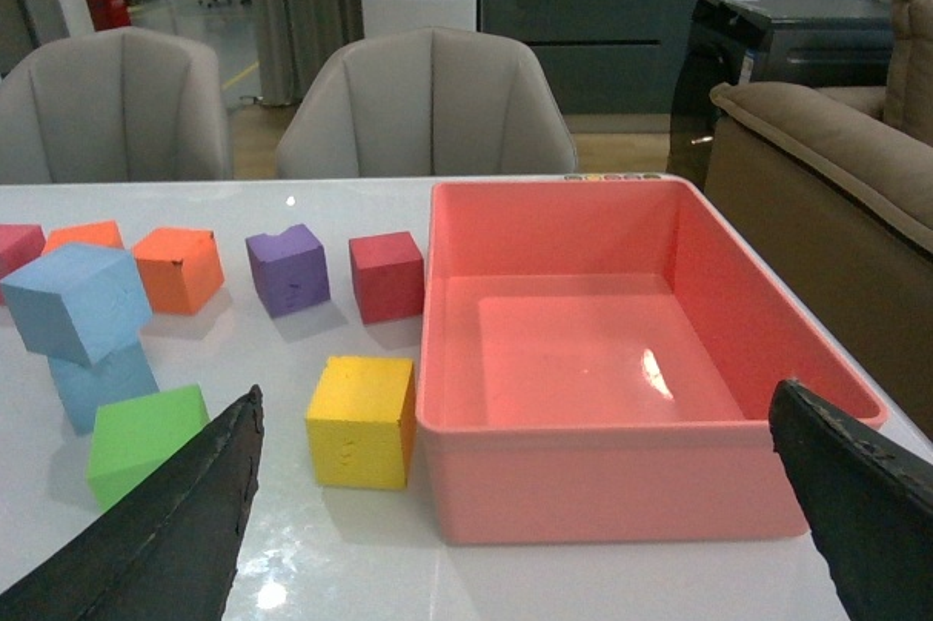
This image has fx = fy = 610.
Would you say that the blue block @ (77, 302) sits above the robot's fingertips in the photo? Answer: Yes.
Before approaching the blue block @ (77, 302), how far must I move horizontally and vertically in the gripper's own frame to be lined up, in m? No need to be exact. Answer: Left 0.25m, down 0.15m.
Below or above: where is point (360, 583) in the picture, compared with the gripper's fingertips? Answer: Below.
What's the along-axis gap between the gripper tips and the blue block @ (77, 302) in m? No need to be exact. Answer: Around 0.26m.
